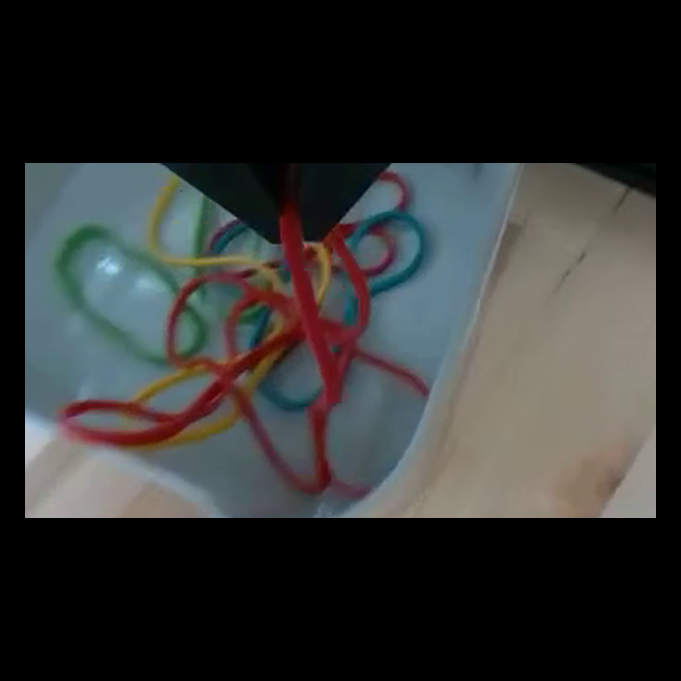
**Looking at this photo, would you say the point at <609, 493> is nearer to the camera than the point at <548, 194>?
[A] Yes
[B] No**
[A] Yes

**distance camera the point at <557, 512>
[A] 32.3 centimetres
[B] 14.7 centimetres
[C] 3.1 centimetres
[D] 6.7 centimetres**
[B] 14.7 centimetres

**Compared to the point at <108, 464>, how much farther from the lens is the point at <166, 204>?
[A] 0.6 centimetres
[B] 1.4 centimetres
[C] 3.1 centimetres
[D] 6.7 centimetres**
[C] 3.1 centimetres

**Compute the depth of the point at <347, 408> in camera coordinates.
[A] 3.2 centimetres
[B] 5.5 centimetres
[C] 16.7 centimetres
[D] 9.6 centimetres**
[C] 16.7 centimetres

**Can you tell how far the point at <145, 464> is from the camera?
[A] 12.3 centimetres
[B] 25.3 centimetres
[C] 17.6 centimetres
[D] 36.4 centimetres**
[C] 17.6 centimetres

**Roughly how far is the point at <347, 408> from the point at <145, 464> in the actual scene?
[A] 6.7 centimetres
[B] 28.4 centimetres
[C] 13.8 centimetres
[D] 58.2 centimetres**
[A] 6.7 centimetres

